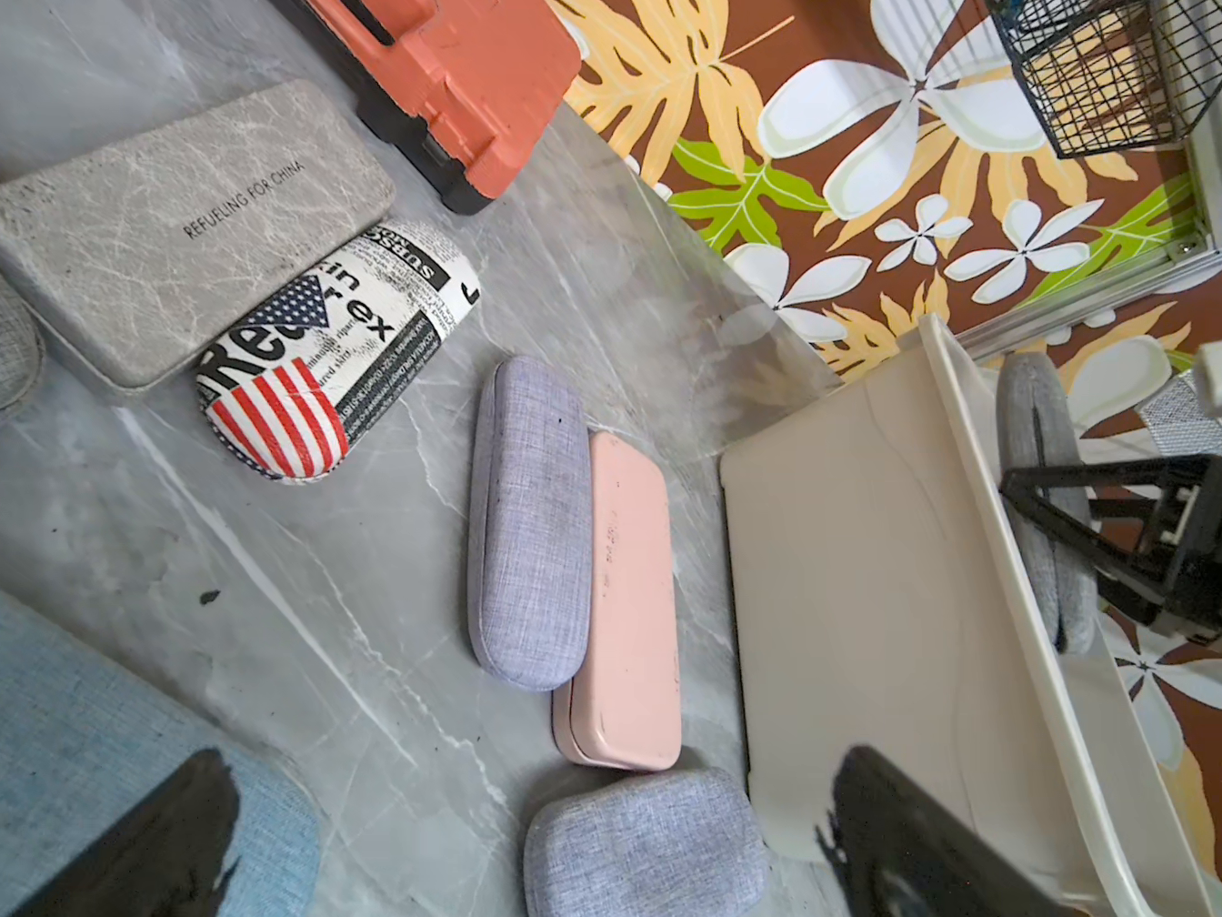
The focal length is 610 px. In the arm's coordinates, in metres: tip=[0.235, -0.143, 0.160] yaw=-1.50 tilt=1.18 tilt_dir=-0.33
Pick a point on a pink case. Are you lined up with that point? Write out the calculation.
Pink case: pixel (617, 705)
Spot straight below the gripper: (196, 811)
Gap right in the picture ≈ 0.165 m
Gap up in the picture ≈ 0.042 m
Picture right, in the arm's axes = (cos(yaw), sin(yaw)) = (cos(-1.50), sin(-1.50)) = (0.071, -0.997)
Picture up, in the arm's axes = (-sin(yaw), cos(yaw)) = (0.997, 0.071)
Move = gap right × picture right + gap up × picture up = 0.165 × (0.071, -0.997) + 0.042 × (0.997, 0.071) = (0.054, -0.162) m
New position = tip + move = (0.235, -0.143) + (0.054, -0.162) = (0.289, -0.305) m
Distance to move = √(0.054² + (-0.162)²) = 0.171 m
Lined up (within 0.02 m)? 0.171 ≥ 0.02, so no
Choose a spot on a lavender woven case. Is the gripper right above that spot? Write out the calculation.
Lavender woven case: pixel (532, 439)
Spot straight below the gripper: (196, 811)
Gap right in the picture ≈ 0.104 m
Gap up in the picture ≈ 0.150 m
Picture right, in the arm's axes = (cos(yaw), sin(yaw)) = (cos(-1.50), sin(-1.50)) = (0.071, -0.997)
Picture up, in the arm's axes = (-sin(yaw), cos(yaw)) = (0.997, 0.071)
Move = gap right × picture right + gap up × picture up = 0.104 × (0.071, -0.997) + 0.150 × (0.997, 0.071) = (0.157, -0.093) m
New position = tip + move = (0.235, -0.143) + (0.157, -0.093) = (0.392, -0.236) m
Distance to move = √(0.157² + (-0.093)²) = 0.182 m
Lined up (within 0.02 m)? 0.182 ≥ 0.02, so no
